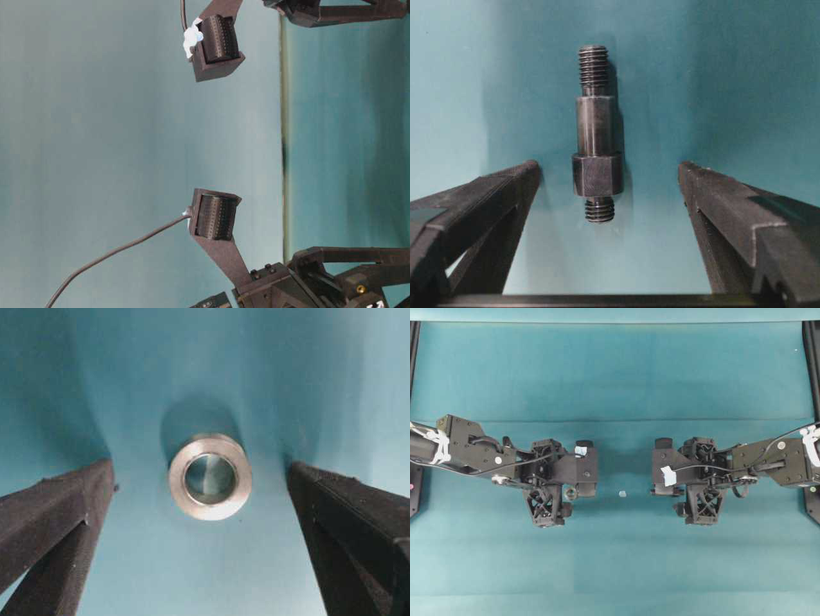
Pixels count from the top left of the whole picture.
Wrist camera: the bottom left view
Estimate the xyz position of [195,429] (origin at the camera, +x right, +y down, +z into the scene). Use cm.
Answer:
(-0.3, -1.0, 16.0)

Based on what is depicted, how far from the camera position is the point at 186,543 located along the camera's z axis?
6.63 inches

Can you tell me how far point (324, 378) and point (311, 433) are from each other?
0.054 feet

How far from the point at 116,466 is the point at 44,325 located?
0.046m

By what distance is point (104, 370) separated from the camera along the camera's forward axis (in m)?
0.157

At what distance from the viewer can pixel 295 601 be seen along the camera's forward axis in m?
0.173

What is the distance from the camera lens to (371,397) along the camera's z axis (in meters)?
0.158

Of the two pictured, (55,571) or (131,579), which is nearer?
(55,571)

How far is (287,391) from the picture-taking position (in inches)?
6.22

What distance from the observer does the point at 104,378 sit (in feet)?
0.516

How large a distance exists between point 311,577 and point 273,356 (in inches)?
2.78

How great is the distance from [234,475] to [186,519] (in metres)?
0.020

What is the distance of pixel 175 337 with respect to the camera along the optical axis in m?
0.154

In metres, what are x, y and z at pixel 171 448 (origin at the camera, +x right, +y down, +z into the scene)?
(-0.010, -0.004, 0.162)

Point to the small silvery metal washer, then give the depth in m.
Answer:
[209, 476], 0.164 m

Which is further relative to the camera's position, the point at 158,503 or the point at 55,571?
the point at 158,503

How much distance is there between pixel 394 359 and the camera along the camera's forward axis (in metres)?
0.156
